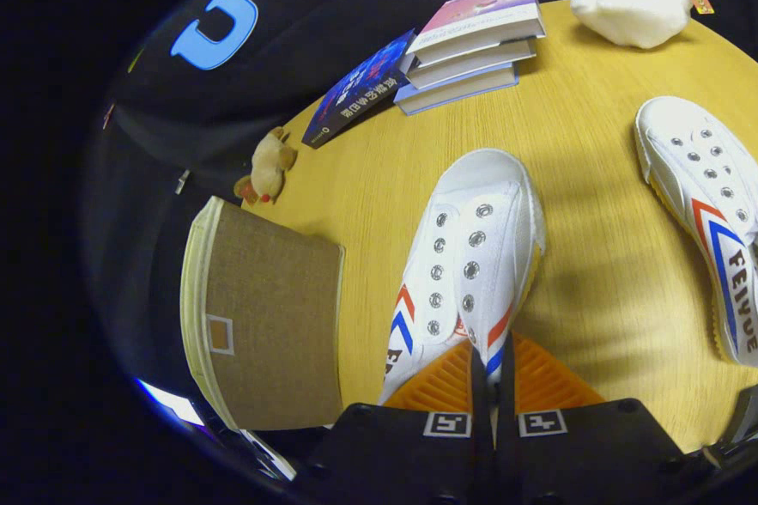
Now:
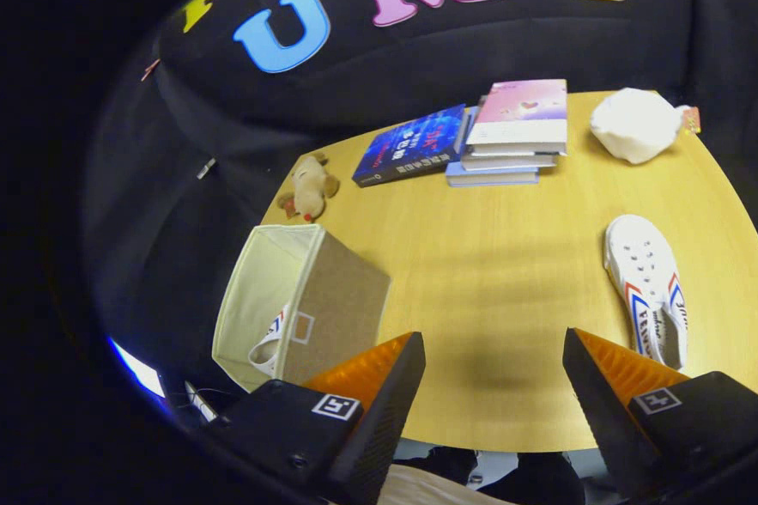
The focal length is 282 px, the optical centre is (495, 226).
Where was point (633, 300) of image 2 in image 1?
[713, 232]
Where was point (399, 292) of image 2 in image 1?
[353, 265]
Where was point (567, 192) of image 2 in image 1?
[563, 88]
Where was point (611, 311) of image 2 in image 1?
[670, 257]
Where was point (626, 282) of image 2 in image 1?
[692, 199]
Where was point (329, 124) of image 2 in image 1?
[286, 99]
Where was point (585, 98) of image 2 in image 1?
[561, 4]
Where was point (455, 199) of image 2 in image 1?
[412, 129]
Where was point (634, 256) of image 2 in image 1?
[693, 154]
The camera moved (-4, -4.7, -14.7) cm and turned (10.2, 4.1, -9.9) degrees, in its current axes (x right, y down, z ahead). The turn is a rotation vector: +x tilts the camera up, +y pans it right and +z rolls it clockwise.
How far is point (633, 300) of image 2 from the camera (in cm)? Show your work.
Match in image 1: (713, 232)
Lens distortion: too large to triangulate
Estimated depth: about 28.5 cm
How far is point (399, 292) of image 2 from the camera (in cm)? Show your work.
Match in image 1: (353, 265)
Lens distortion: too large to triangulate
Estimated depth: about 41.0 cm
